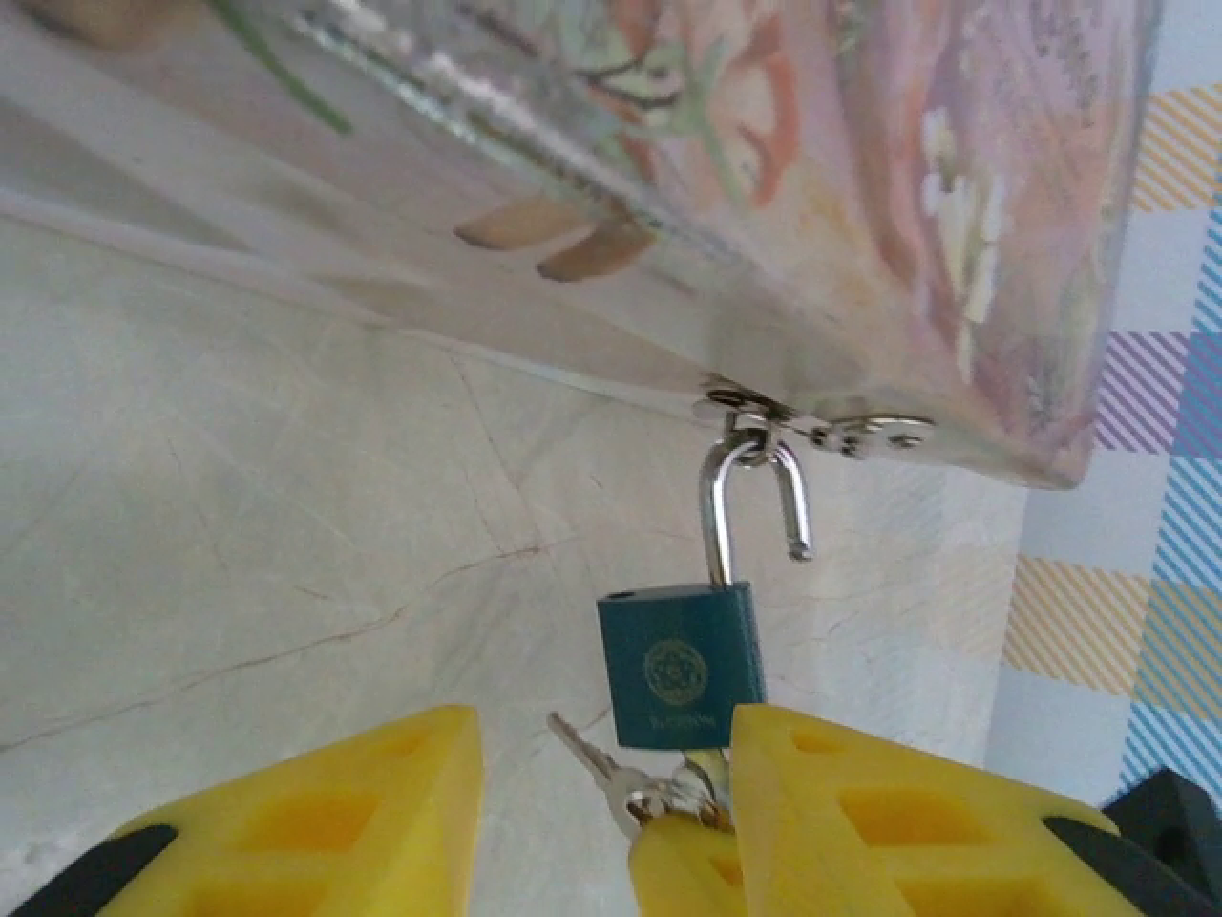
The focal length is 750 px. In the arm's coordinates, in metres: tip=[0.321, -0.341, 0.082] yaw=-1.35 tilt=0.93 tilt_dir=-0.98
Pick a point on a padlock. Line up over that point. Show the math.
Padlock: at (680, 644)
Going straight down, the gripper lands at: (332, 629)
Gap right in the picture: about 0.027 m
Gap up in the picture: about 0.002 m
Picture right, in the arm's axes = (cos(yaw), sin(yaw)) = (cos(-1.35), sin(-1.35)) = (0.219, -0.976)
Picture up, in the arm's axes = (-sin(yaw), cos(yaw)) = (0.976, 0.219)
Move = gap right * picture right + gap up * picture up = 0.027 * (0.219, -0.976) + 0.002 * (0.976, 0.219) = (0.008, -0.026) m
Goal = tip + move = (0.321, -0.341) + (0.008, -0.026) = (0.329, -0.367) m
Distance to move = sqrt(0.008^2 + (-0.026)^2) = 0.027 m
Lined up before the move (within 0.02 m)? 0.027 >= 0.02, so no
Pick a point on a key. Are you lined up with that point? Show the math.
Key: at (638, 797)
Going straight down, the gripper lands at: (332, 629)
Gap right in the picture: about 0.027 m
Gap up in the picture: about -0.027 m
Picture right, in the arm's axes = (cos(yaw), sin(yaw)) = (cos(-1.35), sin(-1.35)) = (0.219, -0.976)
Picture up, in the arm's axes = (-sin(yaw), cos(yaw)) = (0.976, 0.219)
Move = gap right * picture right + gap up * picture up = 0.027 * (0.219, -0.976) + (-0.027) * (0.976, 0.219) = (-0.020, -0.032) m
Goal = tip + move = (0.321, -0.341) + (-0.020, -0.032) = (0.301, -0.373) m
Distance to move = sqrt((-0.020)^2 + (-0.032)^2) = 0.038 m
Lined up (within 0.02 m)? 0.038 >= 0.02, so no
